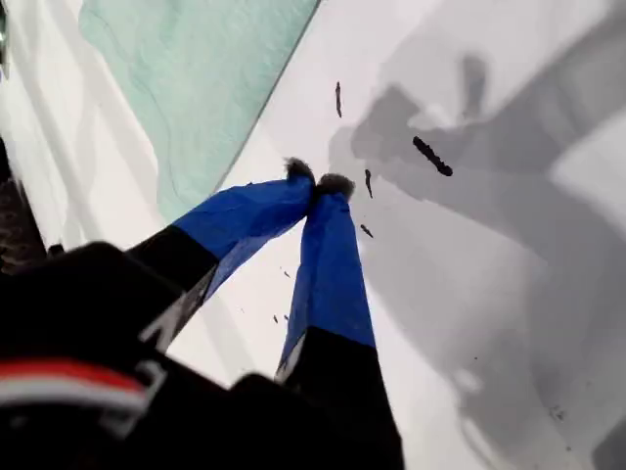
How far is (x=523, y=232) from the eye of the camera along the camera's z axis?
131mm

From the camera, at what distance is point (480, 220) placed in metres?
0.139

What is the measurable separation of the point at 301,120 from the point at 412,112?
50mm

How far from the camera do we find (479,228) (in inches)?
5.52

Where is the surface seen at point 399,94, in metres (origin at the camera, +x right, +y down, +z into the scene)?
(0.027, -0.043, 0.146)

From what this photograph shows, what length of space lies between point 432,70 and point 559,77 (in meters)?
0.034

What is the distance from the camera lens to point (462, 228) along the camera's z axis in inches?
5.68

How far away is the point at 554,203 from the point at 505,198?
0.013 metres

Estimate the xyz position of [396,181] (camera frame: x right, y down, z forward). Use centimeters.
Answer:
(2.8, -1.7, 15.6)

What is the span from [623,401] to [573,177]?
6.0 centimetres

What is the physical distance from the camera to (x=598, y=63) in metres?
0.105

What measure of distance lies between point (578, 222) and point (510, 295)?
3.0 cm

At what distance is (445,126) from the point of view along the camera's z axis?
13.8 centimetres

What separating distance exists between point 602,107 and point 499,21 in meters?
0.032

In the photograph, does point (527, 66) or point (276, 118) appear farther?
point (276, 118)

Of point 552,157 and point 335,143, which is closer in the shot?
point 552,157

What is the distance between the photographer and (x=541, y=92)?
0.381 ft

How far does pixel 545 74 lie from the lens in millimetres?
114

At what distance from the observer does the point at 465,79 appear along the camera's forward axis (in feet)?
0.423

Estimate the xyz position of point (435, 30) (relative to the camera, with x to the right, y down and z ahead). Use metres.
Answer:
(0.034, -0.056, 0.131)

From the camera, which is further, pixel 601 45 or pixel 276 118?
pixel 276 118
